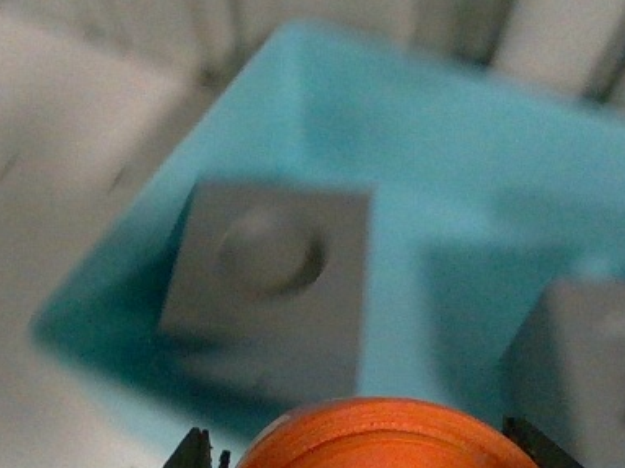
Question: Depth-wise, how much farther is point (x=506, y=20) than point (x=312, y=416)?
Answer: 25 cm

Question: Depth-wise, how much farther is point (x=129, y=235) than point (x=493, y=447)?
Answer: 23 cm

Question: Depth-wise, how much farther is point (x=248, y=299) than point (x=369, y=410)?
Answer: 23 cm

